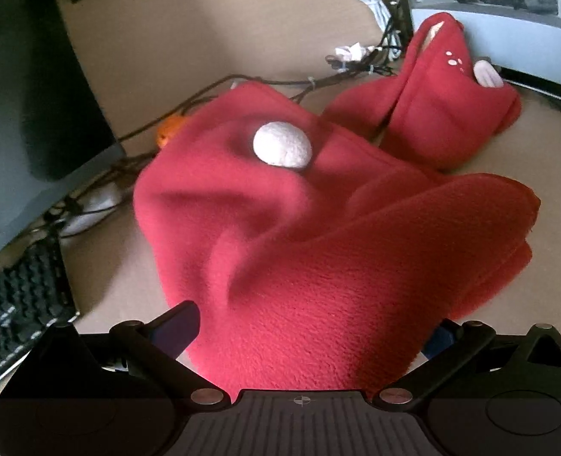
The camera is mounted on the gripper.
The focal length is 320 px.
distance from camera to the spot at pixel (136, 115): 39.5 cm
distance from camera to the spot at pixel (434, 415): 5.0 cm
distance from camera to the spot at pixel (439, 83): 26.6 cm
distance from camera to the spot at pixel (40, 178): 26.0 cm
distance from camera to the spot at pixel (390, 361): 12.0 cm
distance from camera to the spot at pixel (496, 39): 32.1 cm
